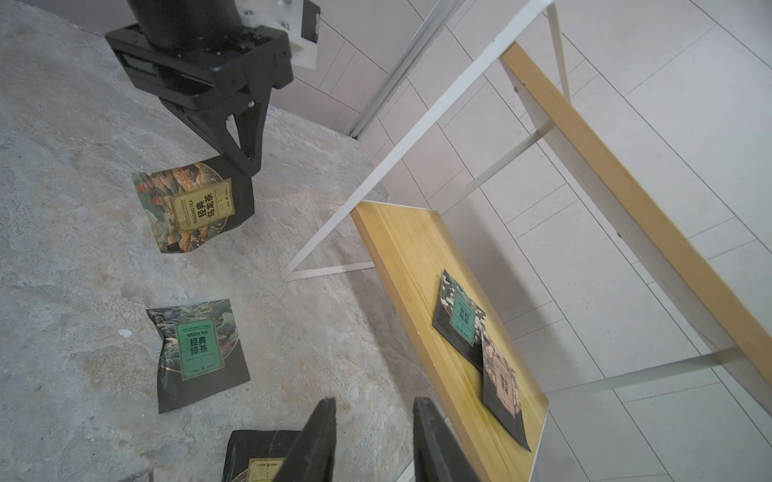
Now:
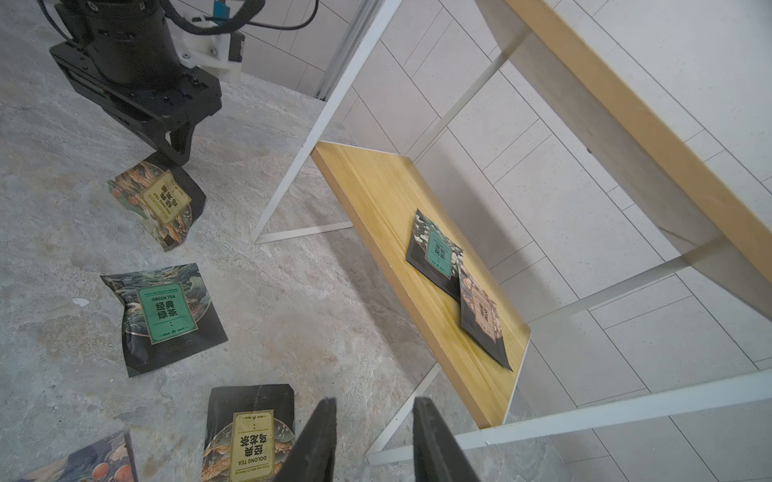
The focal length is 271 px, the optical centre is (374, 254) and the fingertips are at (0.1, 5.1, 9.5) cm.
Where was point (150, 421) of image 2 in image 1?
[173, 460]
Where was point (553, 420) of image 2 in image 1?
out of view
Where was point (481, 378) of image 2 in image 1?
[499, 458]
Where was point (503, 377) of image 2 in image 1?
[521, 458]
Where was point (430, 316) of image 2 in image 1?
[451, 384]
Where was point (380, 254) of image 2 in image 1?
[409, 318]
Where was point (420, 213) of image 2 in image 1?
[446, 274]
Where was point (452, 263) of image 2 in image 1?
[475, 328]
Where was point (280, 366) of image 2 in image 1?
[296, 410]
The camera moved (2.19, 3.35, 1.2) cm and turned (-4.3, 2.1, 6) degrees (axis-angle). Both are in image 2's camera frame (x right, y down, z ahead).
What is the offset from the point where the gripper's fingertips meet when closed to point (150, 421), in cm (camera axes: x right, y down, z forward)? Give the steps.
Same point in image 1: (173, 460)
Lens distortion: small
Corrected for the turn = (173, 460) rotated by (4.3, -2.1, -6) degrees = (190, 454)
Parallax in x = 190 - 150 = 40 px
Pixels from centre = 190 - 374 = -184 px
Depth = (focal length * move right - pixels from centre * move ahead) / parallax = (271 * 2.19 - (-184) * 1.2) / 40 = (593.49 - (-220.8)) / 40 = 814.29 / 40 = 20.4 cm
Right of the camera ~ -16.9 cm
Down from the camera ~ 11.7 cm
Offset = (right, down, depth) - fingertips = (-16.9, 11.7, 20.4) - (0.1, 5.1, 9.5) = (-17.0, 6.6, 10.9) cm
Between the fingers? no
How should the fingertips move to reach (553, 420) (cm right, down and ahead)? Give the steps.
Same point in image 1: out of view, so can't triangulate
Estimated depth ~ 17.8 cm
Right of the camera ~ 11.9 cm
Down from the camera ~ 10.2 cm
Offset = (right, down, depth) - fingertips = (11.9, 10.2, 17.8) - (0.1, 5.1, 9.5) = (11.8, 5.1, 8.3) cm
Between the fingers? no
